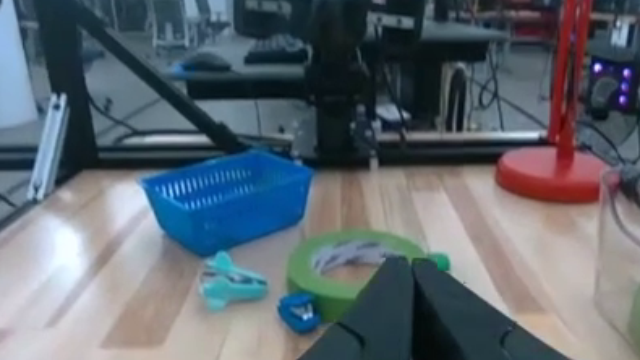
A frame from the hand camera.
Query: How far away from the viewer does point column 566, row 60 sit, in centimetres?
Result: ~61.5 cm
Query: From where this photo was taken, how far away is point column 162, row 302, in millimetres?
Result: ~443 mm
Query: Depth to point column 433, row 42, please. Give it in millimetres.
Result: ~1157 mm
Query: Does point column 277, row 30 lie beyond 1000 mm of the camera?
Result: no
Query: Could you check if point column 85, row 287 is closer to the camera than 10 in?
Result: no
